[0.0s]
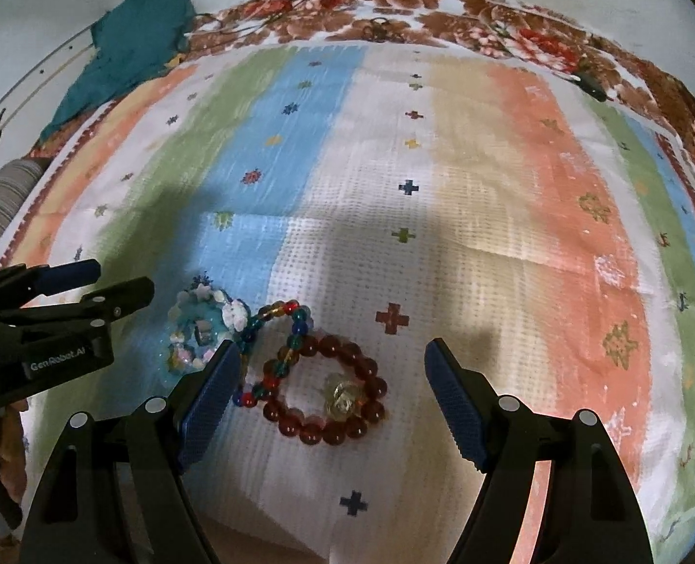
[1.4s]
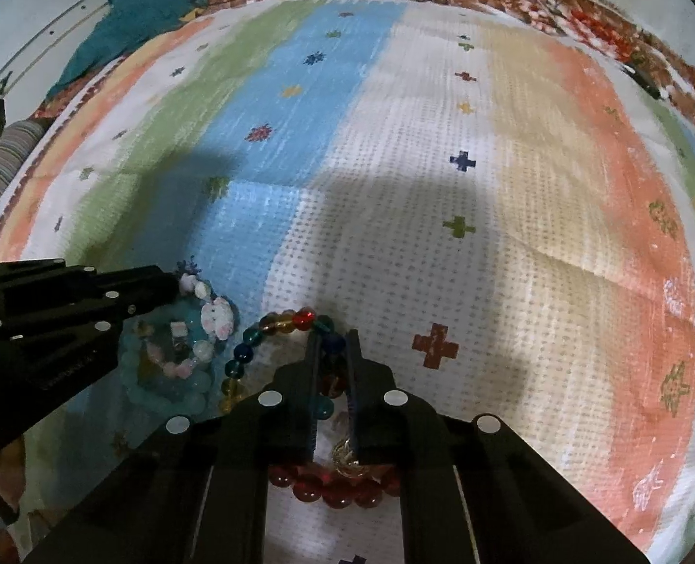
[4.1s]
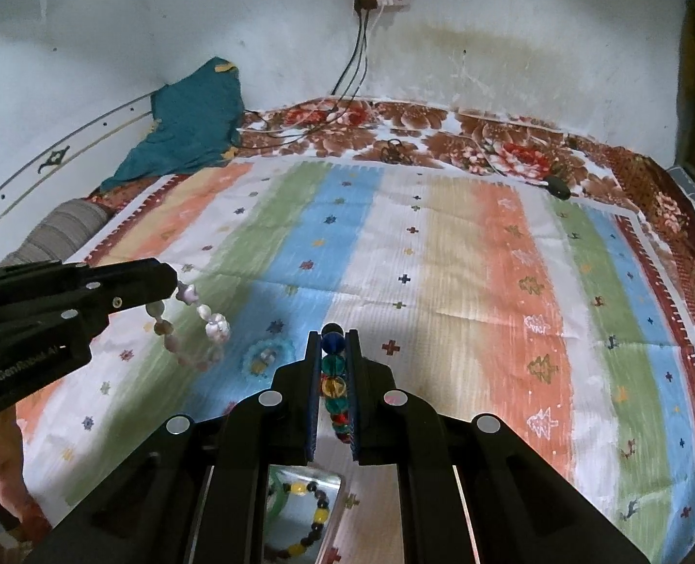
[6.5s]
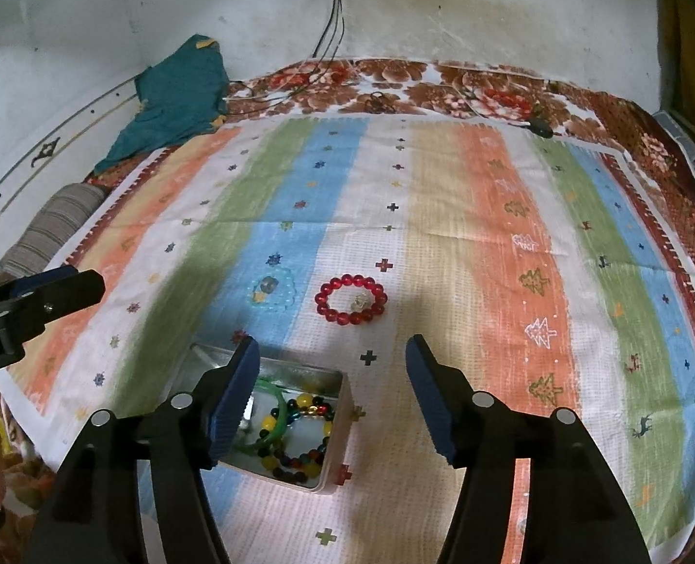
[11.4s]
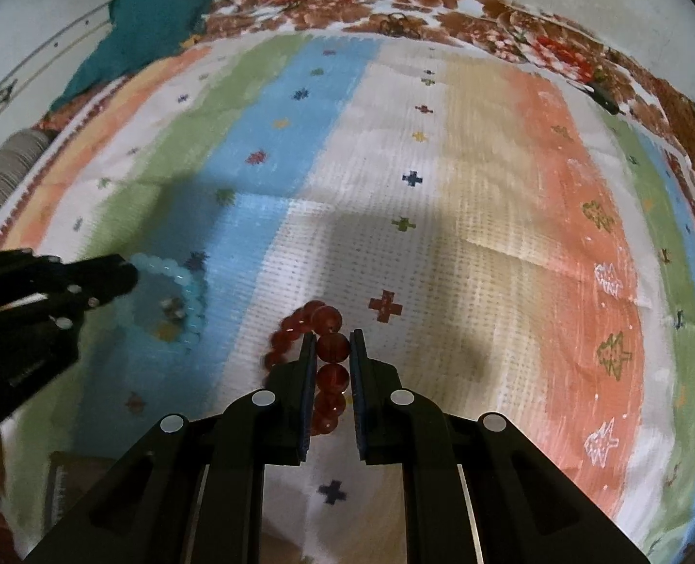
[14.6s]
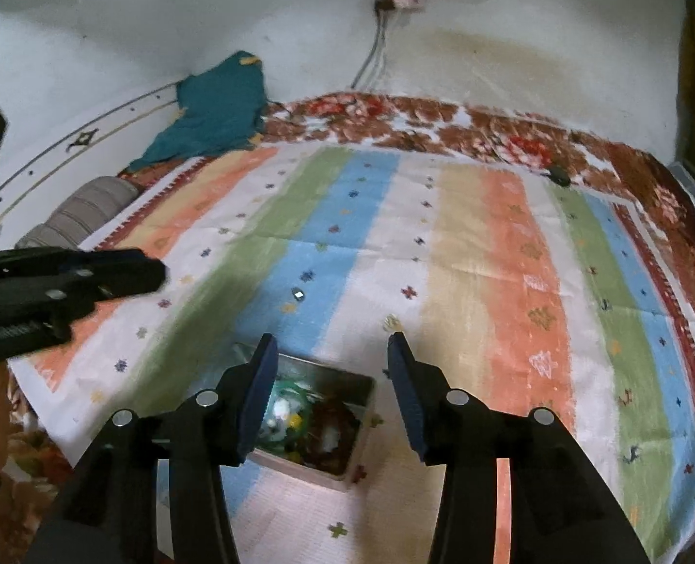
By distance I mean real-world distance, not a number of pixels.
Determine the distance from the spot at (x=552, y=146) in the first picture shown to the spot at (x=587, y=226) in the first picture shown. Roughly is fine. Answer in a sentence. The distance is about 5 in.
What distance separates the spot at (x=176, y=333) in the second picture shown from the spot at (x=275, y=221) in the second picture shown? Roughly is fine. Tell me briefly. Roughly 3 in.
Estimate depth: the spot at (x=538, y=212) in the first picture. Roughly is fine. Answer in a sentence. I'd estimate 8 in.
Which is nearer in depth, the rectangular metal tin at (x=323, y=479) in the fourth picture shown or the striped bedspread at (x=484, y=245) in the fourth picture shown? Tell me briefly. Looks like the rectangular metal tin.
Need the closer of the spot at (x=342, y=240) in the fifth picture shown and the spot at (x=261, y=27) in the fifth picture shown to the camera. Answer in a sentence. I'd say the spot at (x=342, y=240) in the fifth picture shown.
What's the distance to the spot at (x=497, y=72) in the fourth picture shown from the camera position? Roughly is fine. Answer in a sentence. It's roughly 26 in from the lens.
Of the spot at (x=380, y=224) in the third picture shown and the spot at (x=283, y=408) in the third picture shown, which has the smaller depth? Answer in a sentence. The closer one is the spot at (x=283, y=408) in the third picture shown.
